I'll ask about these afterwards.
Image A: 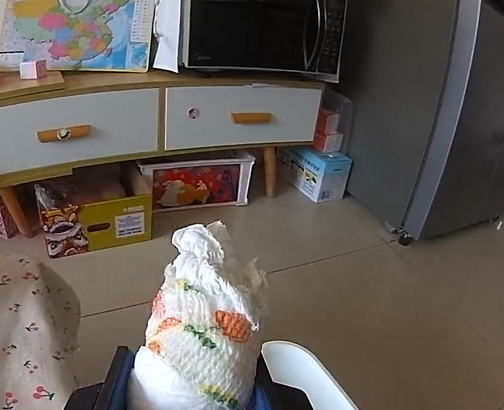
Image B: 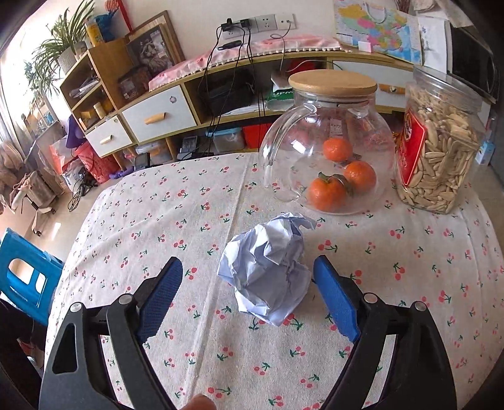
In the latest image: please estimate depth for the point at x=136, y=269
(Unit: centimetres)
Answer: 20.4 centimeters
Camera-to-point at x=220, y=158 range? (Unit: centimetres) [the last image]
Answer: 29.6 centimeters
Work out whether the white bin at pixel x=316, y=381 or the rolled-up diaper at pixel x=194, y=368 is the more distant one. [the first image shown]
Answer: the white bin
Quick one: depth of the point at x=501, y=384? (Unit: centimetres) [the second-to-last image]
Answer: 68.6 centimeters
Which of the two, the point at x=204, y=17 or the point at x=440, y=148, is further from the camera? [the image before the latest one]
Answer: the point at x=440, y=148
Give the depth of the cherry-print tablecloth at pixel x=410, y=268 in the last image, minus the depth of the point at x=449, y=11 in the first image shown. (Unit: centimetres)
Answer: -68.9 centimeters
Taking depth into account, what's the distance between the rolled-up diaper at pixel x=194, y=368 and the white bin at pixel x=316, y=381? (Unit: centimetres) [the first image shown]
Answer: 32.1 centimeters
